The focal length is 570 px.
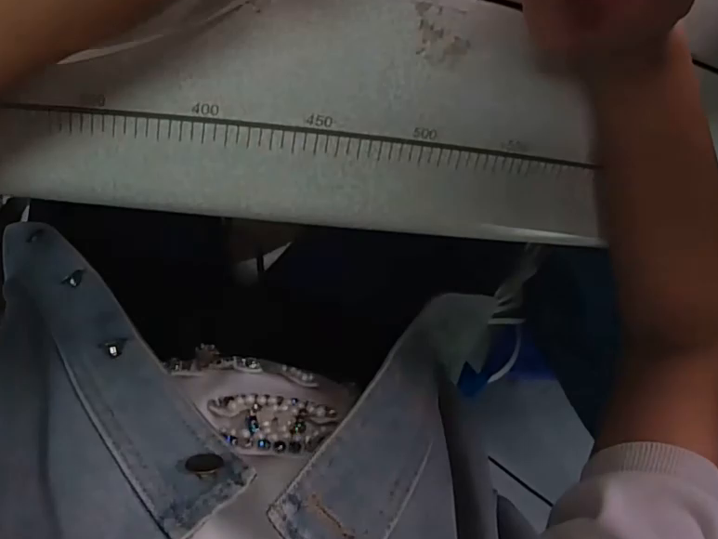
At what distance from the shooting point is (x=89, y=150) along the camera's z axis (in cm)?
23.0

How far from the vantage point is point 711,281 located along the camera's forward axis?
0.831 ft

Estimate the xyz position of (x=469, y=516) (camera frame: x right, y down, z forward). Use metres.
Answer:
(0.055, 0.122, 0.259)

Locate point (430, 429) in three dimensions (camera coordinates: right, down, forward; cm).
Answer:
(3.7, 8.3, 28.6)

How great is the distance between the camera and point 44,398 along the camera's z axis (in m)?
0.26

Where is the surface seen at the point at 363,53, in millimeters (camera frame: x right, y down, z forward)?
(3, -91, 231)

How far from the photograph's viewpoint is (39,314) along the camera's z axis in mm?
320

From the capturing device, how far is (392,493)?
237 millimetres

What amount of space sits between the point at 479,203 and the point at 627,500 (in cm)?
17.0

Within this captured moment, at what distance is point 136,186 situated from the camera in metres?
0.24

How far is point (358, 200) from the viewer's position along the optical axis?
0.27m

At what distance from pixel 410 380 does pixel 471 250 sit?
0.823ft

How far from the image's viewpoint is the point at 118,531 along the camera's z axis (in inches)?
7.90

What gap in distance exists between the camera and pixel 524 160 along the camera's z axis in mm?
276
